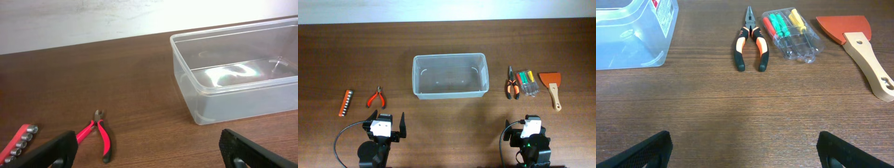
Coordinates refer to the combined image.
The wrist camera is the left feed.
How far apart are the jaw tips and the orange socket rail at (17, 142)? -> 28.1cm, roughly.
